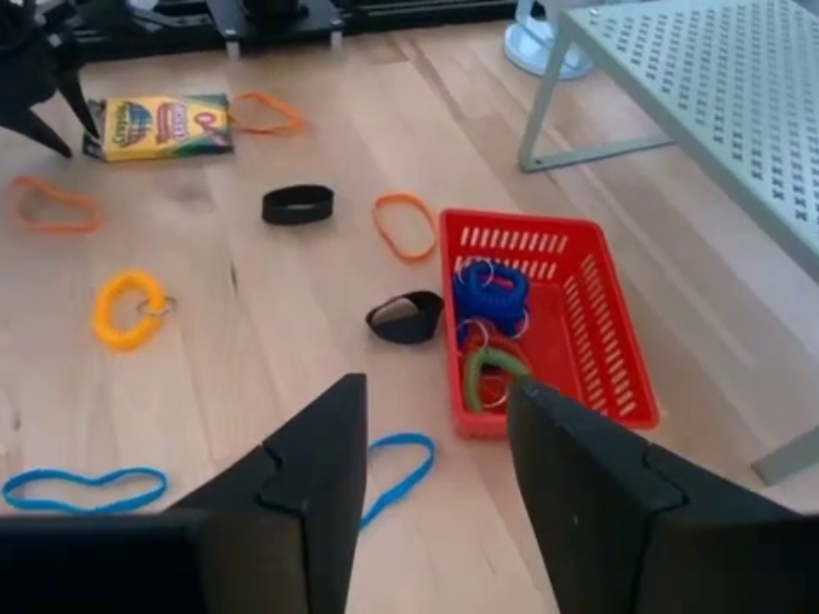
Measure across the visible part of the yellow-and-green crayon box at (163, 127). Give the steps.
True size ~ 9.9 cm
Edge pixels: (102, 130), (228, 124)
Size in pixels = sqrt((228 - 102)**2 + (130 - 124)**2) = 126 px
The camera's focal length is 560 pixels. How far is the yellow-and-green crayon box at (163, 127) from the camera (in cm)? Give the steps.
Distance from the camera = focal length * true size / size in pixels = 560 * 9.9 / 126 = 44.0 cm
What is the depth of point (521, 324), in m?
0.371
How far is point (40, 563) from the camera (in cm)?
3.5
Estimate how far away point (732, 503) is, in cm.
6.2
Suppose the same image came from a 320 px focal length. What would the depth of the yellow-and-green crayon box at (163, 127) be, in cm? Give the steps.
Distance from the camera = focal length * true size / size in pixels = 320 * 9.9 / 126 = 25.1 cm
